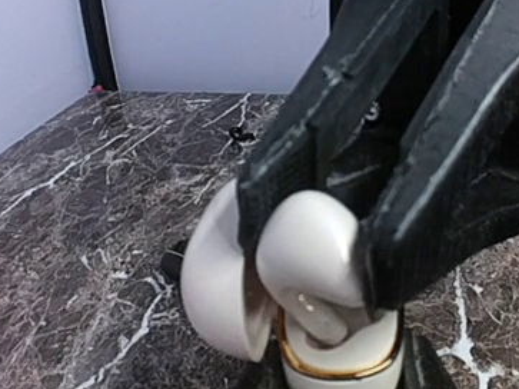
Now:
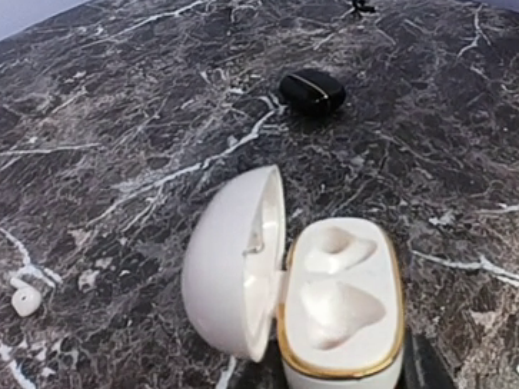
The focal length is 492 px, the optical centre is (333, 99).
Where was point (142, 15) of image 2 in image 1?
[17, 190]
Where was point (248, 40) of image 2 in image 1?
[125, 206]
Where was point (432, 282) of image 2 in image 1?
out of view
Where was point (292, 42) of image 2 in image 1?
[171, 198]
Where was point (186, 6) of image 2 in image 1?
[60, 171]
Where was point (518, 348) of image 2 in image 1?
out of view
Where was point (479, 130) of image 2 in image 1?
hidden
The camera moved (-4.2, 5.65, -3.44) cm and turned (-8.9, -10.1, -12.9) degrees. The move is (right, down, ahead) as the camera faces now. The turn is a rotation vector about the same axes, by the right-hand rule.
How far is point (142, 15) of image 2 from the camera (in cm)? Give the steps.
Same point in image 1: (17, 190)
Lens distortion: too large to triangulate
Estimated depth ≈ 56.8 cm
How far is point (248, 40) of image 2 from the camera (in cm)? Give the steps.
Same point in image 1: (125, 206)
Lens distortion: too large to triangulate
Estimated depth ≈ 52.0 cm
